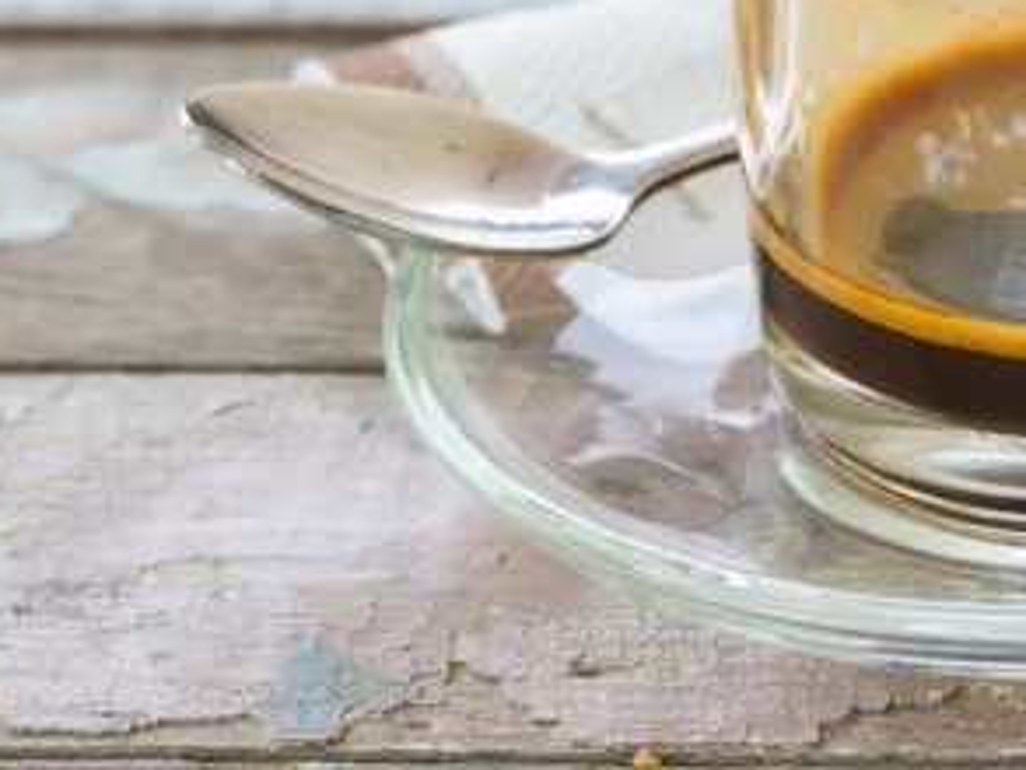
(1) Camera-to-metal spoon range? Reply in plain English.
Solution: Estimated at 36.0cm.
